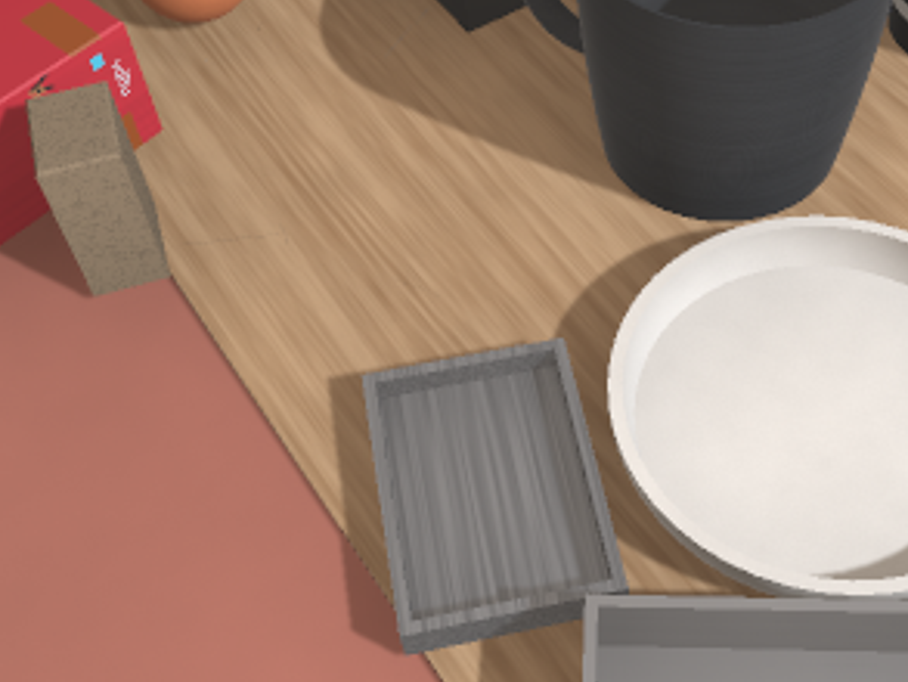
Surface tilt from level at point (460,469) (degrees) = 0
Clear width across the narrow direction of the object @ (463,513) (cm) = 5
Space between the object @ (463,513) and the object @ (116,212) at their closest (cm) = 8
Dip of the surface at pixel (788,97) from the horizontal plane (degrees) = 85
